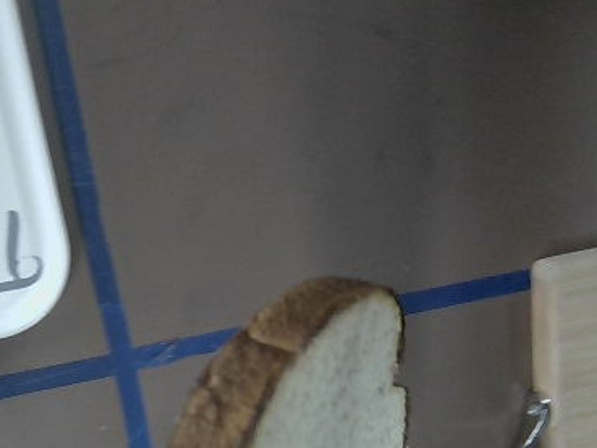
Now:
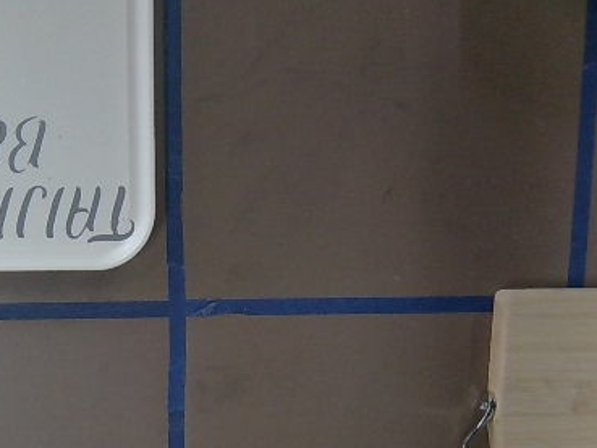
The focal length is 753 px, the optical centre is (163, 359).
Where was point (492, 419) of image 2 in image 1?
[548, 425]
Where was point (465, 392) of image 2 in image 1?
[506, 393]
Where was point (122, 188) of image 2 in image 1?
[12, 213]
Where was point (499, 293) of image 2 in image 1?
[538, 266]
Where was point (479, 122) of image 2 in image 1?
[491, 37]
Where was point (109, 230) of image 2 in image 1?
[7, 275]
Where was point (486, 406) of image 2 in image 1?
[538, 410]
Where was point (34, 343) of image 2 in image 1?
out of view
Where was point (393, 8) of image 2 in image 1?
out of view
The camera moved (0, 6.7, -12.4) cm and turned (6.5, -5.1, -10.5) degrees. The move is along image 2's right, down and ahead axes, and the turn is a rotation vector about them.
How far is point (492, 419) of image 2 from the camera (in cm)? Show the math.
Match in image 1: (548, 425)
Lens distortion: small
Corrected for the turn = (548, 425) rotated by (-6.5, 5.1, 10.5) degrees = (618, 599)
Disparity in y = 599 − 419 = 180 px
Pixels from centre = 599 − 359 = 240 px
Depth = (focal length × move down − pixels from centre × move ahead) / disparity = (753 × 6.7 − 240 × (-12.4)) / 180 = (5045.1 − (-2976)) / 180 = 8021.1 / 180 = 44.6 cm
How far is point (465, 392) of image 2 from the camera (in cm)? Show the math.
Match in image 1: (506, 393)
Lens distortion: small
Corrected for the turn = (506, 393) rotated by (-6.5, 5.1, 10.5) degrees = (576, 555)
Disparity in y = 555 − 392 = 163 px
Pixels from centre = 555 − 359 = 196 px
Depth = (focal length × move down − pixels from centre × move ahead) / disparity = (753 × 6.7 − 196 × (-12.4)) / 163 = (5045.1 − (-2430.4)) / 163 = 7475.5 / 163 = 45.9 cm
